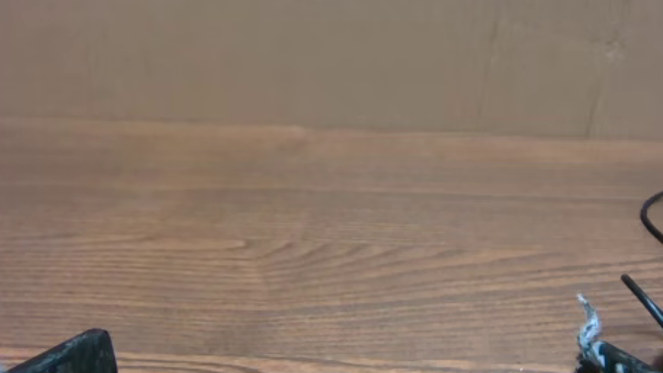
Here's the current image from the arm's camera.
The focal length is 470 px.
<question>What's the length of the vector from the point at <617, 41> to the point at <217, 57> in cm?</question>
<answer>47.2 cm.</answer>
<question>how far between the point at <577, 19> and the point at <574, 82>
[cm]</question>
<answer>7.5 cm.</answer>
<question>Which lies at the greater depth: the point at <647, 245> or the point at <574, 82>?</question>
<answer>The point at <574, 82>.</answer>
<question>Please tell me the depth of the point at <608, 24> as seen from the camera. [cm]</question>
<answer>53.1 cm.</answer>
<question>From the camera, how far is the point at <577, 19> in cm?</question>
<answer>52.9 cm.</answer>
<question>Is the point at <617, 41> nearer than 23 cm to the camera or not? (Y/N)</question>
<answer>N.</answer>
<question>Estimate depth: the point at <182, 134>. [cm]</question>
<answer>58.7 cm.</answer>
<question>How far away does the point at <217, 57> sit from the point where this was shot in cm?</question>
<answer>57.2 cm.</answer>
